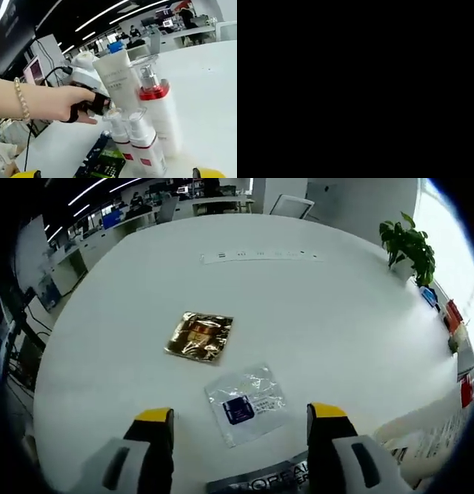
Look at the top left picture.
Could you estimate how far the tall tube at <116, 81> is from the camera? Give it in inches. 8in
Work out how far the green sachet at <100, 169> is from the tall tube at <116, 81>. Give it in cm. 18cm
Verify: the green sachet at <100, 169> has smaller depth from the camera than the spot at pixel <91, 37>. yes
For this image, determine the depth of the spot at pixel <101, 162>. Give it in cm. 26cm
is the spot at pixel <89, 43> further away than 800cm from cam no
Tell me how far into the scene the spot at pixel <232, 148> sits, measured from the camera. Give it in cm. 15cm
